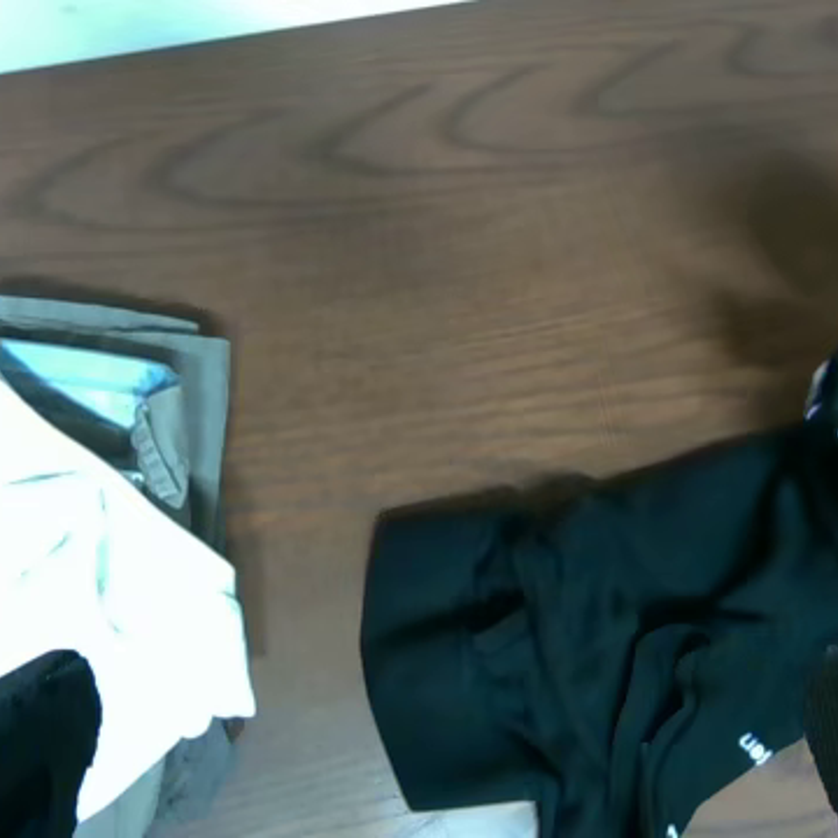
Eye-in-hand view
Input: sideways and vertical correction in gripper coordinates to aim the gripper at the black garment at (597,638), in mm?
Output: 83 right; 237 down
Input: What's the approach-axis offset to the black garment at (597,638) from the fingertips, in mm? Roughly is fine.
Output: 270
